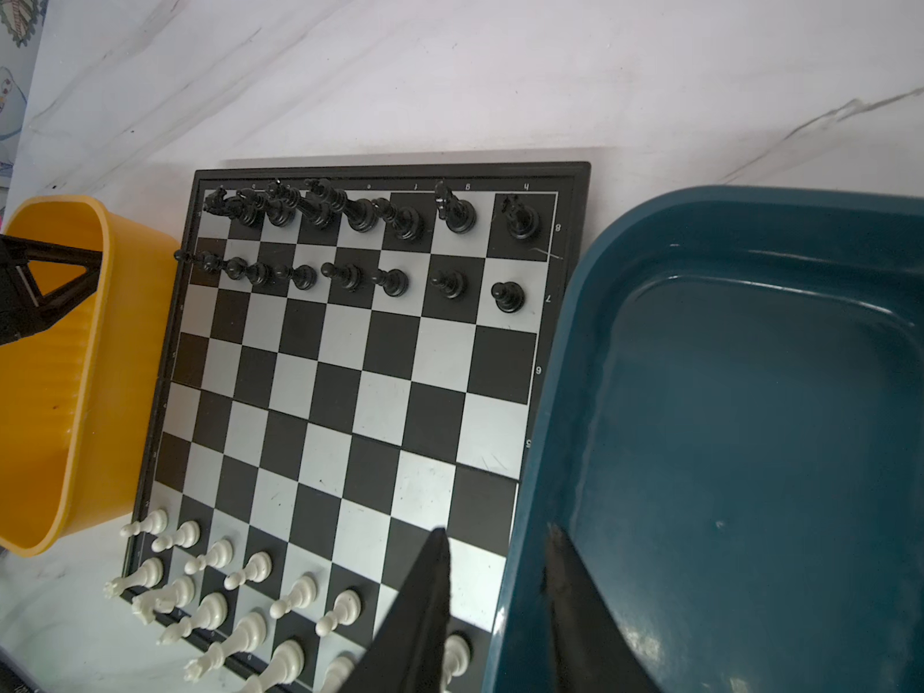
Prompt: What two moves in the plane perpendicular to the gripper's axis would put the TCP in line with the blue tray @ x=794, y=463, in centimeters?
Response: 13.6 centimeters right, then 4.1 centimeters down.

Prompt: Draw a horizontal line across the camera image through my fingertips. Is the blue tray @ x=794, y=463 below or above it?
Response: Above.

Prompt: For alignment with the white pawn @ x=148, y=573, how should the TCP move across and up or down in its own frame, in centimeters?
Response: 24.6 centimeters left, then 18.5 centimeters down.

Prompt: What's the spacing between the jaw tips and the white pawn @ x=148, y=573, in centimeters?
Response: 32.9 centimeters.

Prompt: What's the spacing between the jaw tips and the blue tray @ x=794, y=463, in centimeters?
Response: 15.7 centimeters.

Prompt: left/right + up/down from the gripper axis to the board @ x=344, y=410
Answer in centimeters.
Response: 9.0 centimeters left, then 6.3 centimeters down.

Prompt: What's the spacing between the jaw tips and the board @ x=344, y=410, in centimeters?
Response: 17.3 centimeters.

